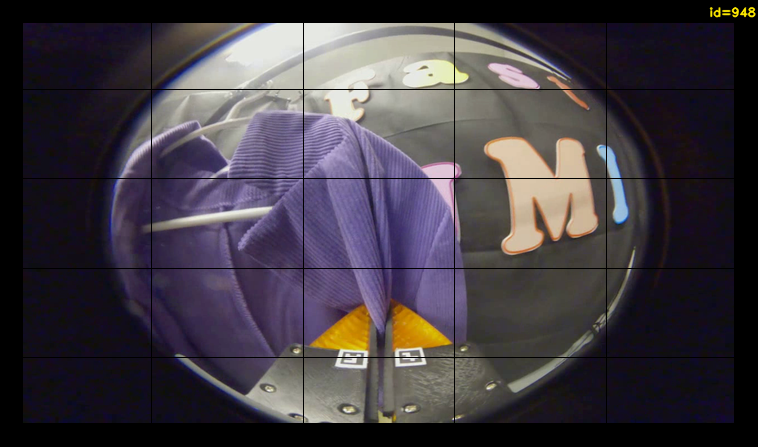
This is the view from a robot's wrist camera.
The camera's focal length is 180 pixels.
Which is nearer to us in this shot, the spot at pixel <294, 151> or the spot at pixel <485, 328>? The spot at pixel <294, 151>.
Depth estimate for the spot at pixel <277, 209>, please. 10.4 cm.
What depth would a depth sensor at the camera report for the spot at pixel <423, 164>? 42.0 cm.
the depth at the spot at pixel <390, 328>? 9.3 cm.
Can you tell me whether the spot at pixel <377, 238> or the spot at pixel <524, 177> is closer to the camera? The spot at pixel <377, 238>.
